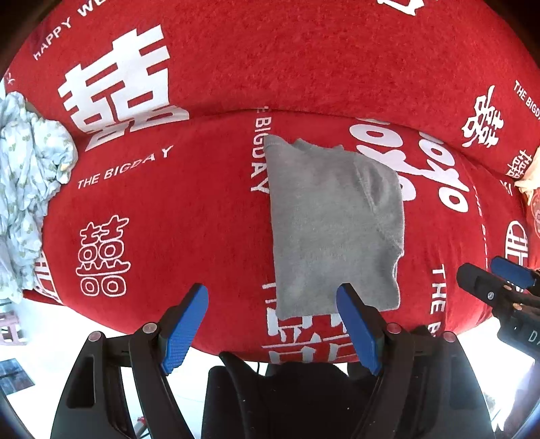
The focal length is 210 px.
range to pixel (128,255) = 13 in
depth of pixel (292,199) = 11 in
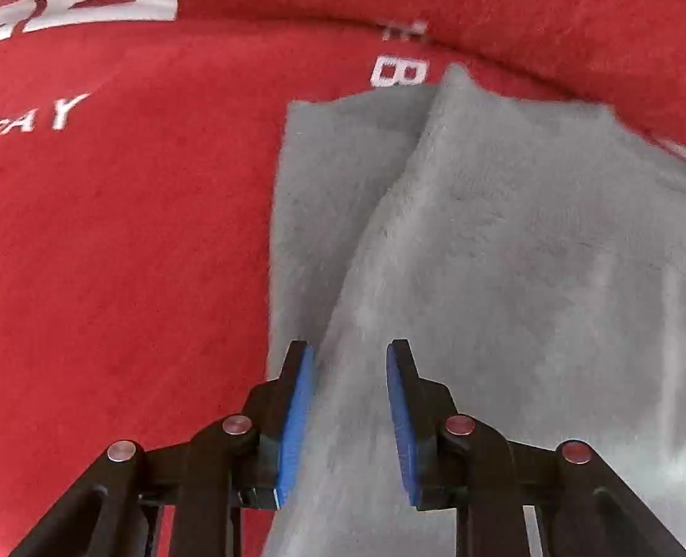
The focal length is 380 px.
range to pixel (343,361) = 5 in
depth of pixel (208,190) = 6 in
